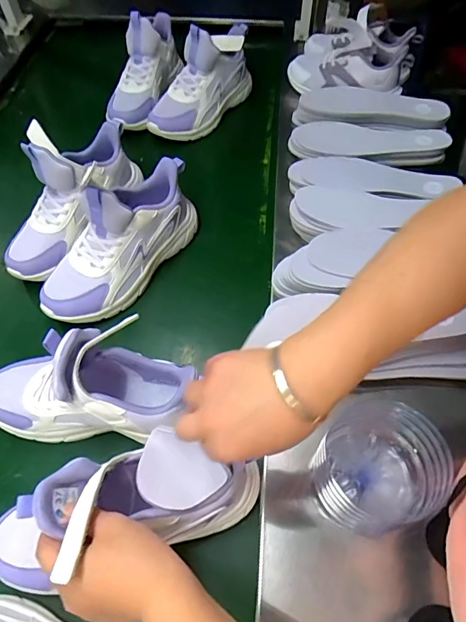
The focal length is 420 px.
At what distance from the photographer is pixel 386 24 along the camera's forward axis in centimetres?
76.7

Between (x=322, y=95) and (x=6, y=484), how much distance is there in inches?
30.51

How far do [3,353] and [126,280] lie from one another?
187mm

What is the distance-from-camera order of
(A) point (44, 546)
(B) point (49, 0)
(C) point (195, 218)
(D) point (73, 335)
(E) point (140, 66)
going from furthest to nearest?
(B) point (49, 0)
(E) point (140, 66)
(C) point (195, 218)
(D) point (73, 335)
(A) point (44, 546)

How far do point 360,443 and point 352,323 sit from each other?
0.211 metres

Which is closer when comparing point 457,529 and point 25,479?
point 457,529

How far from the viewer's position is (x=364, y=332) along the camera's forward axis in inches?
10.81

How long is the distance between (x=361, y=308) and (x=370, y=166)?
0.440 m

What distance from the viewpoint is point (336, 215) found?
568 mm

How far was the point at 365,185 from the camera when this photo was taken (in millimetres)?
604

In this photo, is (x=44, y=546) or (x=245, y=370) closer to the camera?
(x=245, y=370)

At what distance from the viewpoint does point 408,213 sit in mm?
578

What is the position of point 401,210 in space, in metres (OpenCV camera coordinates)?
(0.232, -0.138, 0.583)

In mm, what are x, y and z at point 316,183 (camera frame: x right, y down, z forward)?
(119, -183, 608)

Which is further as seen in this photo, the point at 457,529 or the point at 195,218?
the point at 195,218

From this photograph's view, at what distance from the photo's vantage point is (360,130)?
687 mm

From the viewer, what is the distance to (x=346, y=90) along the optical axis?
752 mm

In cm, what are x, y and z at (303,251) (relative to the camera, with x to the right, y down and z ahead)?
(8.9, -7.5, 53.4)

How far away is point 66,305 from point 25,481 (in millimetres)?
206

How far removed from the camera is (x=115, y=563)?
0.282 metres

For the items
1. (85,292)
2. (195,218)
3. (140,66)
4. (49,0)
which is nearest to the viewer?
(85,292)

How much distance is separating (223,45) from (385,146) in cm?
32.8

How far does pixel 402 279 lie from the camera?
0.899 feet
